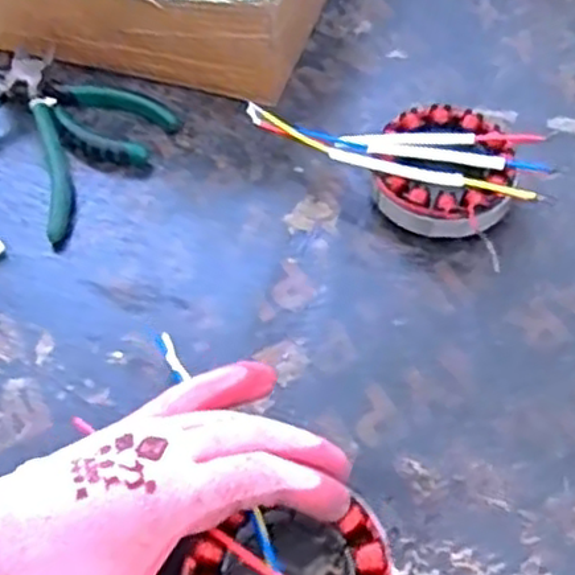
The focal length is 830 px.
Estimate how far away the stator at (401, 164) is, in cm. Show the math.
Edge pixels: (248, 118), (543, 137)
Physical span ≈ 18.4 cm
Apparent span = √((543 - 248)² + (137 - 118)²) = 296 px
Distance = focal length · physical span / apparent span = 830 · 18.4 / 296 = 51.6 cm
